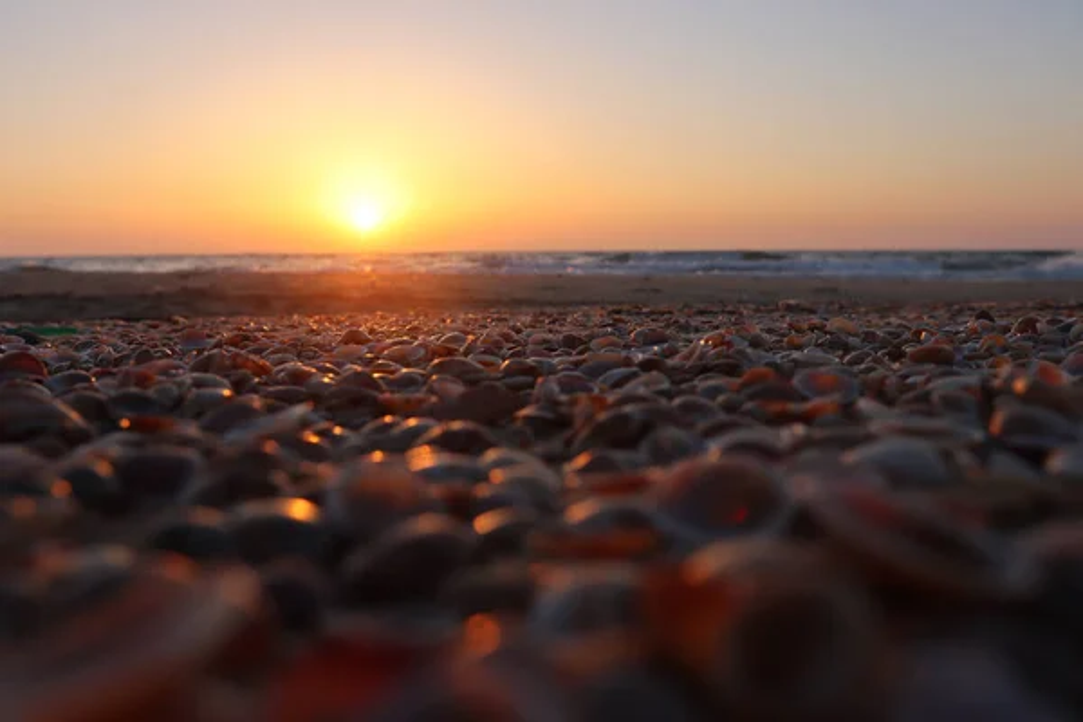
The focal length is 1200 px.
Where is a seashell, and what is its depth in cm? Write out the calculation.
Pixel: (916, 546)
Edge pixels: (805, 502), (1026, 591)
Size in the image = sqrt((1026 - 805)**2 + (591 - 502)**2) = 238 px
True size ~ 4.0 cm
Distance from the camera = focal length * true size / size in the image = 1200 * 4.0 / 238 = 20.2 cm
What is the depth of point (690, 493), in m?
0.244
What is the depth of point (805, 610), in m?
0.172
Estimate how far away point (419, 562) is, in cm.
22.2
